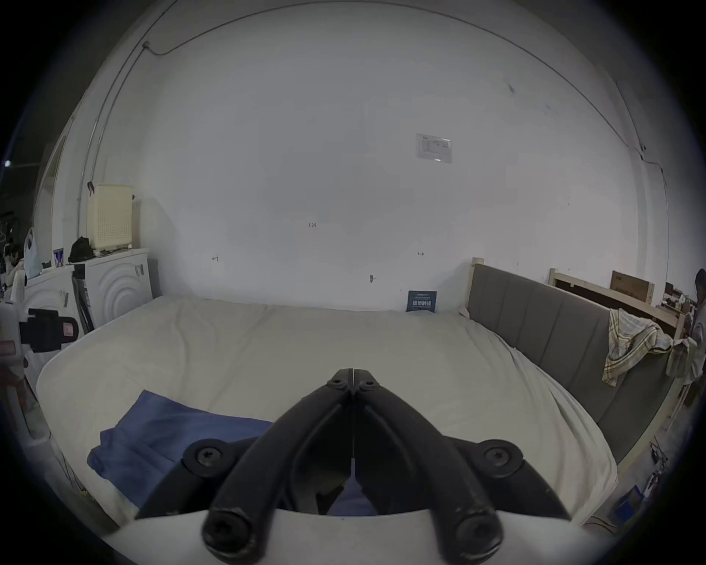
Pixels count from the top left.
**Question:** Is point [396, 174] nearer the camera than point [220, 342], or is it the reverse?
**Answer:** Between point [396, 174] and point [220, 342], the one more in the foreground is point [220, 342].

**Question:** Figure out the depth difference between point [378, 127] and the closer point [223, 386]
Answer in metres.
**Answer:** The difference in camera distance, point [378, 127] minus point [223, 386], is 0.508 m.

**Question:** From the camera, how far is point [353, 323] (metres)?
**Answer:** The camera sees point [353, 323] at a depth of 0.968 m.

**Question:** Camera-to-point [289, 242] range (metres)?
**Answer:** The estimated depth of point [289, 242] from the camera is 1.119 m.

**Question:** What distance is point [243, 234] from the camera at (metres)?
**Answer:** The z-distance from the camera to point [243, 234] is 1.105 m.

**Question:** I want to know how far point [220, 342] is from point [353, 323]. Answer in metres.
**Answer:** The distance of point [220, 342] from point [353, 323] is about 0.590 m.

